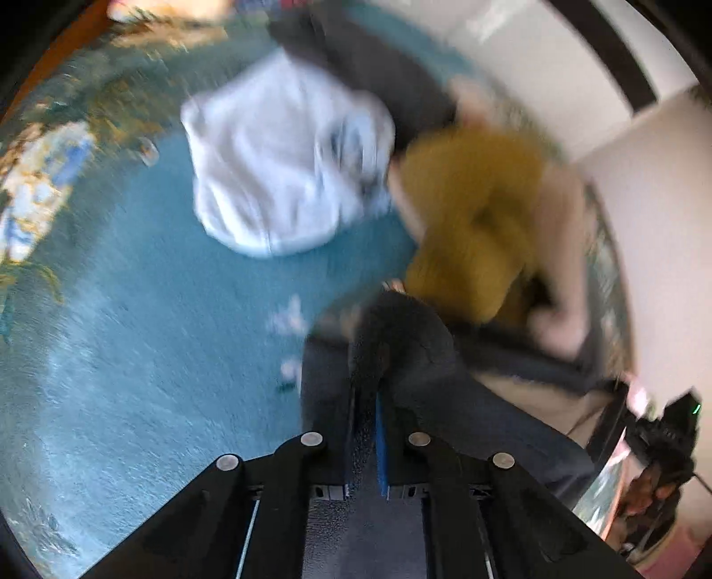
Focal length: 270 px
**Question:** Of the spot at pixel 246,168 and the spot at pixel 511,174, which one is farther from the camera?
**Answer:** The spot at pixel 246,168

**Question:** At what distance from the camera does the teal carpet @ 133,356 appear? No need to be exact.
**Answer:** 0.16 m

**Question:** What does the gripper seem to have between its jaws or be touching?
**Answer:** dark grey fabric

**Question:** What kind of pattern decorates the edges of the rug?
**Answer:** a floral pattern

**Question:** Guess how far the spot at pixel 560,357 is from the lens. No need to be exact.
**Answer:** 0.19 m

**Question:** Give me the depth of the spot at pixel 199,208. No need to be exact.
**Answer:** 0.19 m

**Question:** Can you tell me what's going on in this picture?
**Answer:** A gripper reaches toward a dark grey cloth on a blue-green rug, with white, mustard and other dark fabric items lying nearby and another black device off to the right.

